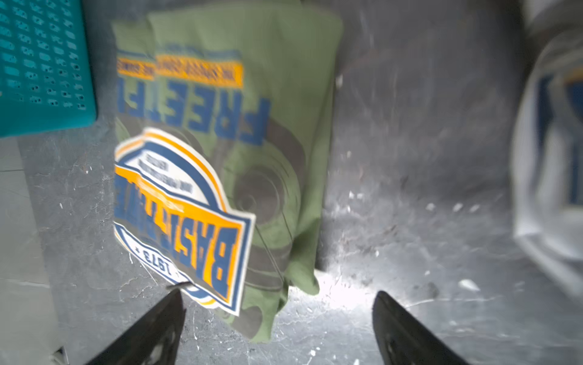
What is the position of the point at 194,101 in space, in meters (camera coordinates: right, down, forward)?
(-0.053, -0.046, 0.126)

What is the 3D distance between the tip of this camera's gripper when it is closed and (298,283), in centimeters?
5.7

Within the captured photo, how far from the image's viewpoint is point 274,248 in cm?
12.4

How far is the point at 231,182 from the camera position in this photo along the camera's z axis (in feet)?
0.395

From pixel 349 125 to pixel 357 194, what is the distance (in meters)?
0.044

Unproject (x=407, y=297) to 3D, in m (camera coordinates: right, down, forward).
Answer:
(0.087, 0.074, 0.139)

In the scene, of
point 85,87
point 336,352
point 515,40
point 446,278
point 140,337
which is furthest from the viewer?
point 85,87

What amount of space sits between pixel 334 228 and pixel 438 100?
9.8 centimetres

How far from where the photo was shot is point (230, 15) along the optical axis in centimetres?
11.4

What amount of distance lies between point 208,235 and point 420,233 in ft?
0.440

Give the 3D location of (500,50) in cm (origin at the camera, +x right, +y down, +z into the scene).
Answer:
(10.9, -6.1, 10.1)

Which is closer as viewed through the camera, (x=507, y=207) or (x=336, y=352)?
(x=507, y=207)

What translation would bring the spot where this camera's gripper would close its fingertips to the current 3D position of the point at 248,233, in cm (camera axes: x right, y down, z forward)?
(-1.8, -2.2, 2.7)

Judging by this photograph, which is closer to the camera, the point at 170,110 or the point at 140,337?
the point at 140,337

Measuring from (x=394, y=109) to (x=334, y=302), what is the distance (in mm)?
139

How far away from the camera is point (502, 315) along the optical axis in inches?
4.69

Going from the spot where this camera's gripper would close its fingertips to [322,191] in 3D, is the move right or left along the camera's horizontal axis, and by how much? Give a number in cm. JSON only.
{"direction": "right", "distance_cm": 3.1}

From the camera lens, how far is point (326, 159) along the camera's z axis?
144 mm

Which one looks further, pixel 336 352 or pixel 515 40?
pixel 336 352

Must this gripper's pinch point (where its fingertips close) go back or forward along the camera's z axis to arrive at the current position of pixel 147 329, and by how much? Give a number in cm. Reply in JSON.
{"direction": "back", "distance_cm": 2.5}

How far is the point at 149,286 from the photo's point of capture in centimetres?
26.7

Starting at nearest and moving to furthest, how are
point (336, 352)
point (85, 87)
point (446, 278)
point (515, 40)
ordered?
point (515, 40)
point (446, 278)
point (336, 352)
point (85, 87)

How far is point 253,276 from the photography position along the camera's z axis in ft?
0.402

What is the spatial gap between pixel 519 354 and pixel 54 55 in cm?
45.1

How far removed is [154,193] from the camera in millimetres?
148

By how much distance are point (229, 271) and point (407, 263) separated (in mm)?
116

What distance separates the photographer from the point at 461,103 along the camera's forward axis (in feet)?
0.365
